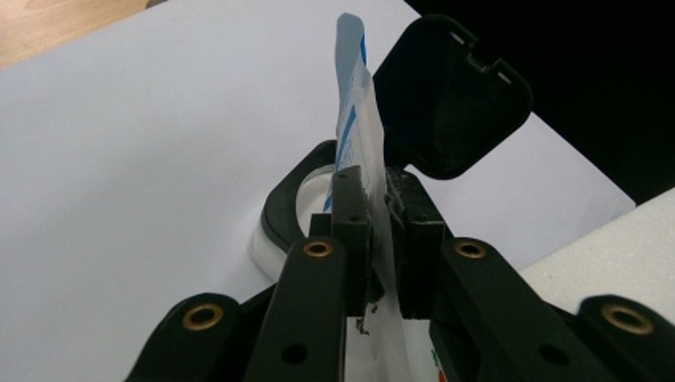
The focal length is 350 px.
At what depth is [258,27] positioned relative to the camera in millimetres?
332

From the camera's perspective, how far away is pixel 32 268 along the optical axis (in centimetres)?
20.0

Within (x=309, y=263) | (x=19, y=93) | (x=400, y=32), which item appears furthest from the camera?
(x=400, y=32)

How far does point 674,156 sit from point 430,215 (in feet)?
1.914

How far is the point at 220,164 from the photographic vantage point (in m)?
0.263

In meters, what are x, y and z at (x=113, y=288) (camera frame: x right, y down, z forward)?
(-0.136, 0.059, 0.209)

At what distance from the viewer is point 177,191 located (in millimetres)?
245

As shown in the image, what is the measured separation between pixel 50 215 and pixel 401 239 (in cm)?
23.3

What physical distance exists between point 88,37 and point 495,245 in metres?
0.388

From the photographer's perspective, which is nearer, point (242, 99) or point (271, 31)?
point (242, 99)

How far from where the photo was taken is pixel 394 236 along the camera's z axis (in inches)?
3.48

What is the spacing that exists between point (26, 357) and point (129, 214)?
0.091 m

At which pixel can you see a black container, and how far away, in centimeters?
[295,209], 18.1 centimeters

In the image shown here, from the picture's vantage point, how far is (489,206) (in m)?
0.338

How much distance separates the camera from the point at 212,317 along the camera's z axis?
0.061 metres

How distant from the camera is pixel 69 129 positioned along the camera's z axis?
0.237 metres

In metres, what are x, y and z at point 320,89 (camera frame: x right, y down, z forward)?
(-0.016, -0.096, 0.326)

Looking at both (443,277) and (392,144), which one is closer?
(443,277)
